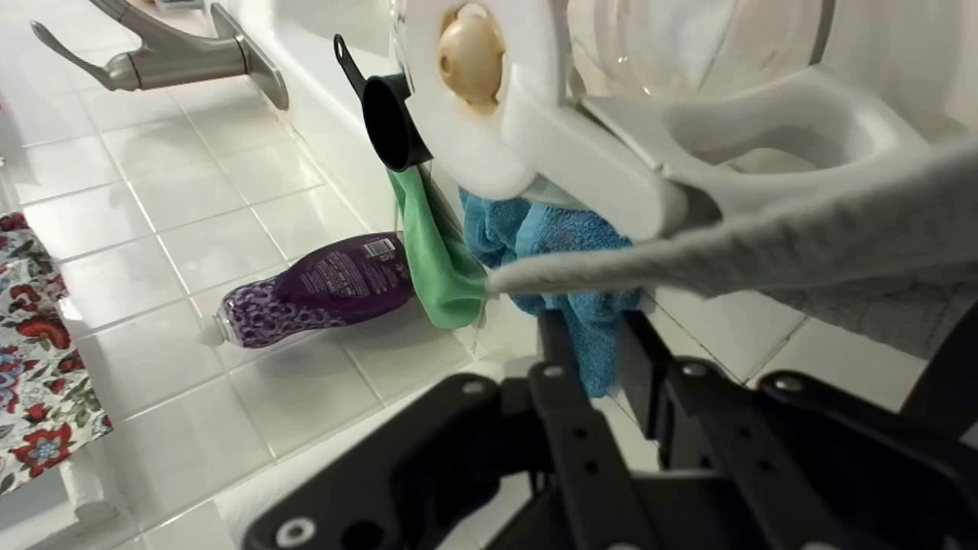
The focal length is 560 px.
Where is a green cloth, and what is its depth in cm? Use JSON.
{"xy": [446, 270], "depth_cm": 49.6}
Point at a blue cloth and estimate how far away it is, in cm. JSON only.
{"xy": [514, 228], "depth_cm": 39.5}
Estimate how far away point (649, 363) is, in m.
0.136
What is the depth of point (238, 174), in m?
0.721
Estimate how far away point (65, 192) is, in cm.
66.5
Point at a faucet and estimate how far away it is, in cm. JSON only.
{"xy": [181, 58], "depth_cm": 72.9}
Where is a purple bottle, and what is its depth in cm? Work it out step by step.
Position in the image: (344, 285)
Opposite edges: (294, 265), (313, 329)
Size in pixels = sqrt((313 - 294)**2 + (329 - 265)**2) = 67 px
Actual size ~ 6.7 cm
Depth = focal length * actual size / size in pixels = 560 * 6.7 / 67 = 56.0 cm
